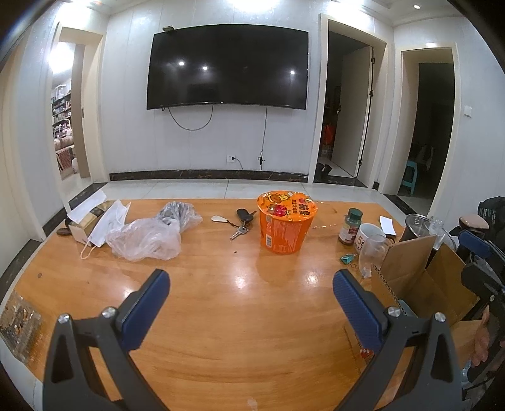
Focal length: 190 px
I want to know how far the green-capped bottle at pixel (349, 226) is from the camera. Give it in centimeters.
45.4cm
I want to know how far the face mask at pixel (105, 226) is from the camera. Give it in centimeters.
43.7cm
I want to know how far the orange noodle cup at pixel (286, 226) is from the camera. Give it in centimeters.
39.6cm
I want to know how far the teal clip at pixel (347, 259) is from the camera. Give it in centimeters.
42.0cm
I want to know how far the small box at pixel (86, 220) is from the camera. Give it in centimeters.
39.0cm
